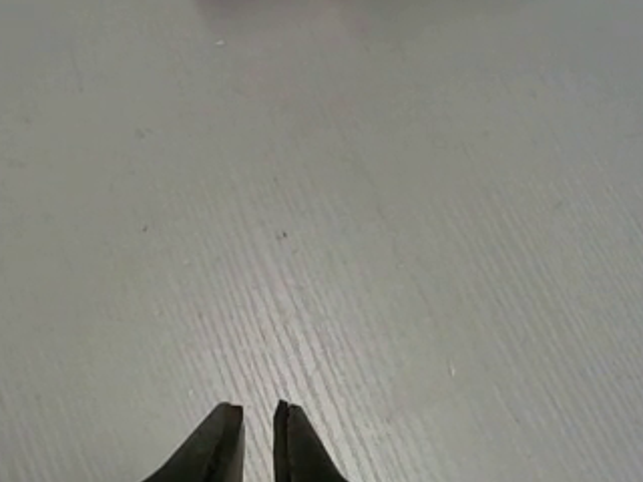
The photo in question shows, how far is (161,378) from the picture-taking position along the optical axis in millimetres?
281

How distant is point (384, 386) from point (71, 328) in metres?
0.118

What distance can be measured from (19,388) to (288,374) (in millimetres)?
97

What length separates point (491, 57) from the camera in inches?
14.17

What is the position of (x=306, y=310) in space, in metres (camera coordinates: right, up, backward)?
(-0.006, -0.027, -0.300)

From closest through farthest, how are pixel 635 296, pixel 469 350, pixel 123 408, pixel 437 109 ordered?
pixel 123 408 → pixel 469 350 → pixel 635 296 → pixel 437 109

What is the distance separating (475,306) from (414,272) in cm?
2.7

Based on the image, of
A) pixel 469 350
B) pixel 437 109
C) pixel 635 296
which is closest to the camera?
pixel 469 350

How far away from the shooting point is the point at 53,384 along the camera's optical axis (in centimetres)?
27.4

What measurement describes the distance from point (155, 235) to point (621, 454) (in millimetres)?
197

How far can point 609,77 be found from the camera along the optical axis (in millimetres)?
365

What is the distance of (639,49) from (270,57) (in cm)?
17.0

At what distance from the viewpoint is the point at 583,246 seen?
0.329m

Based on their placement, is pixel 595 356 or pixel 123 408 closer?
pixel 123 408

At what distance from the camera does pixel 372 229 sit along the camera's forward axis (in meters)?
0.317

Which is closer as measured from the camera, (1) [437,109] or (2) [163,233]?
(2) [163,233]

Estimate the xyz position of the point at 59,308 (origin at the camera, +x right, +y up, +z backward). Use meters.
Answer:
(-0.097, -0.025, -0.285)

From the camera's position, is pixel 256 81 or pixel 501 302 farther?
pixel 256 81

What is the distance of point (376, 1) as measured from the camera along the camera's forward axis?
362mm

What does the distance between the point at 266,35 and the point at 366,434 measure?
0.175 m

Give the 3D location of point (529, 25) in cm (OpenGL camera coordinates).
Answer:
(9.3, 9.6, -37.0)

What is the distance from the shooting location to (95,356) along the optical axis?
280 millimetres

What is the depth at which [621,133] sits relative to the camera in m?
0.354
